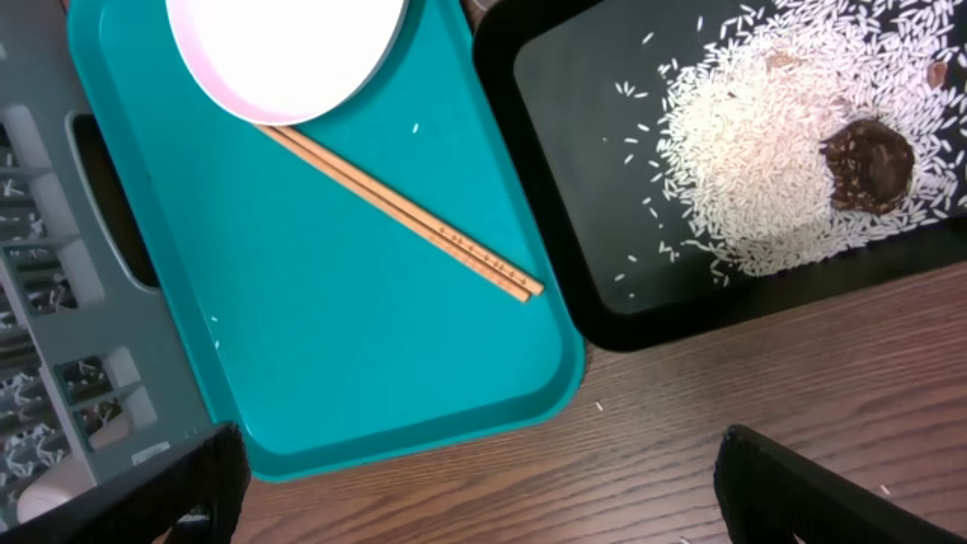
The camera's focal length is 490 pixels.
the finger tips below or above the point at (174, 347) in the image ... below
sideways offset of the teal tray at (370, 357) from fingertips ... left: 3.0 in
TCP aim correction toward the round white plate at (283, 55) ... left: 5.2 in and up: 2.6 in
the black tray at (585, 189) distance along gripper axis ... 7.9 in
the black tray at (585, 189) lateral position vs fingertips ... right: 2.3 in
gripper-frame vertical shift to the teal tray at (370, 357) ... down: 5.0 in
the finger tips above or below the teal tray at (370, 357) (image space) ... below
